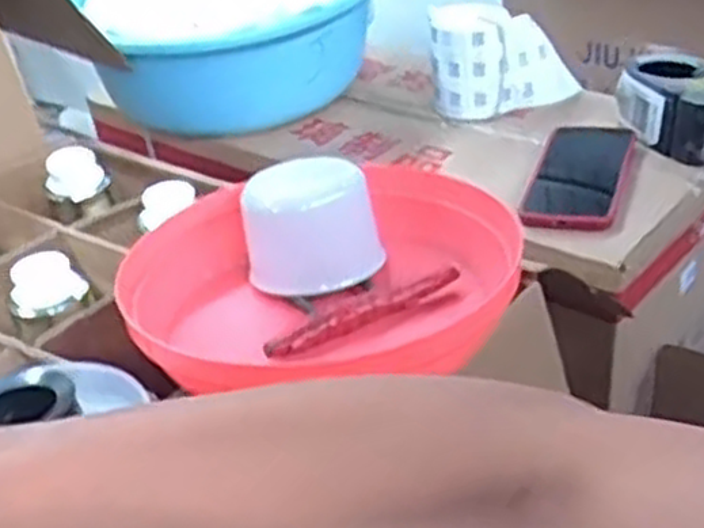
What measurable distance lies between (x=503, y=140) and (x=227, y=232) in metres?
0.419

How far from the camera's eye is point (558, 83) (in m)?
1.039

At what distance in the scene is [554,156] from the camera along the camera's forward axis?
93.6cm

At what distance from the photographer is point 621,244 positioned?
31.14 inches

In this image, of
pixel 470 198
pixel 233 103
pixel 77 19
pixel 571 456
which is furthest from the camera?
pixel 233 103

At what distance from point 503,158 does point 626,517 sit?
71.5cm

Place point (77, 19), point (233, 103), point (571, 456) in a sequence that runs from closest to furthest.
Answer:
point (571, 456) < point (77, 19) < point (233, 103)

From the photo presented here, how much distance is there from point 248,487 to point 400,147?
2.392ft

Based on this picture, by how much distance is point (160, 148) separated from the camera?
1.116m

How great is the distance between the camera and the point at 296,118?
107.4cm

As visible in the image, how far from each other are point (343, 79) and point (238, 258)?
459 mm

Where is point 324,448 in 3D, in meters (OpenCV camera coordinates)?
(-0.009, 0.059, 0.303)

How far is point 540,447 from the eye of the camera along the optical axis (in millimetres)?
294

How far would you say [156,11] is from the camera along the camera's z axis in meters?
1.132

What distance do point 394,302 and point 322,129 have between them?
51.6 cm

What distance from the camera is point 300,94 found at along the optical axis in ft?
3.452

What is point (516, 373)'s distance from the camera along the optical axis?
0.592 meters

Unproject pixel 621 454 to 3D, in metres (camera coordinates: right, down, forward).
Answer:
(0.082, 0.057, 0.286)

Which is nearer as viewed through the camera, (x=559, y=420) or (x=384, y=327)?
(x=559, y=420)

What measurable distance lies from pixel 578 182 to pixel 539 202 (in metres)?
0.044

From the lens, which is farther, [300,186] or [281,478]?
[300,186]

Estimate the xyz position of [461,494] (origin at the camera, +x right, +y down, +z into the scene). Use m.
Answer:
(0.035, 0.073, 0.300)

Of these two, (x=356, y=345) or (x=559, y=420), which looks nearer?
(x=559, y=420)
